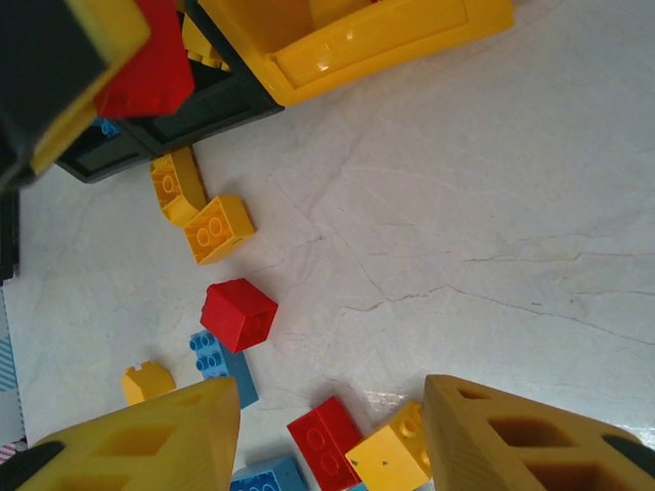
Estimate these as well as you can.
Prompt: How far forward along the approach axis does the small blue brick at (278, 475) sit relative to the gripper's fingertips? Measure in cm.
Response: Approximately 10.6cm

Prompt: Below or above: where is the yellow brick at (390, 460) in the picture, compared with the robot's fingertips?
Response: Below

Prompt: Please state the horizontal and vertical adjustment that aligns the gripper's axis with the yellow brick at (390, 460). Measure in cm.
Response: Right by 3.3cm, then down by 11.6cm

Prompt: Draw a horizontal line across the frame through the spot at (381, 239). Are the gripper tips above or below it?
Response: Below

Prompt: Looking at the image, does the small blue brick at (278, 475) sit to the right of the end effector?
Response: No

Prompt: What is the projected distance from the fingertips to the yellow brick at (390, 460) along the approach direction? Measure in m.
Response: Approximately 0.067m

